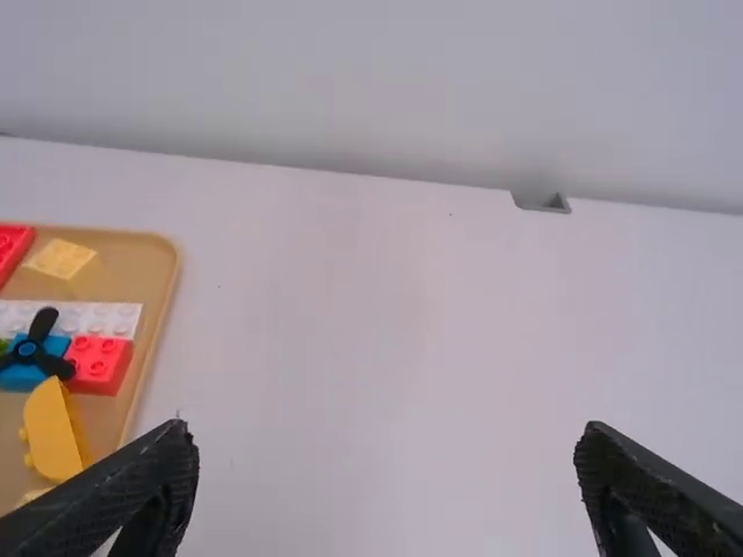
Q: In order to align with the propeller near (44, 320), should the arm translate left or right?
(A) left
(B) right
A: A
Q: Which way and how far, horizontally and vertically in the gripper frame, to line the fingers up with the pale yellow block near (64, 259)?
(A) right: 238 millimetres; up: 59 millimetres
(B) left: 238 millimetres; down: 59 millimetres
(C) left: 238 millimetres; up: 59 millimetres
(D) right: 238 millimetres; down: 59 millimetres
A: B
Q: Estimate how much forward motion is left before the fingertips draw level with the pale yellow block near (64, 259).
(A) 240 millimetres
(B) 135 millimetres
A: A
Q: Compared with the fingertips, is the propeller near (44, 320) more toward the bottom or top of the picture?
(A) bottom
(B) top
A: B
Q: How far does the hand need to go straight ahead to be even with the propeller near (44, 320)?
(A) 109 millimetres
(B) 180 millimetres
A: B
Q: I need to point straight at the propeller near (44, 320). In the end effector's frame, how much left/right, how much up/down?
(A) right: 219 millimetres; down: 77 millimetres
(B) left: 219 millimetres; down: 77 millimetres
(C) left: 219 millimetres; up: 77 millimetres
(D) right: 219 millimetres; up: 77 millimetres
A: B
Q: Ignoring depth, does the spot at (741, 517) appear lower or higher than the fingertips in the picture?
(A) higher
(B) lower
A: B
